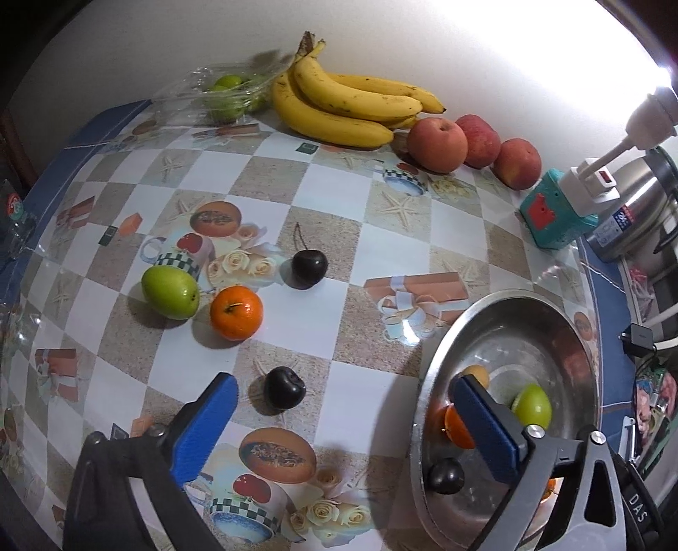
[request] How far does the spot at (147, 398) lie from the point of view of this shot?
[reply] approx. 0.145 m
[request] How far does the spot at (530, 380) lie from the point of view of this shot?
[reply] approx. 0.195 m
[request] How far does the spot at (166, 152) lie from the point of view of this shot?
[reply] approx. 0.234 m
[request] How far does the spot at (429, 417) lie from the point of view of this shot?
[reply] approx. 0.167 m
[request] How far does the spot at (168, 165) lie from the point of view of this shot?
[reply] approx. 0.227 m
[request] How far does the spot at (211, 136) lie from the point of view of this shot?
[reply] approx. 0.254 m
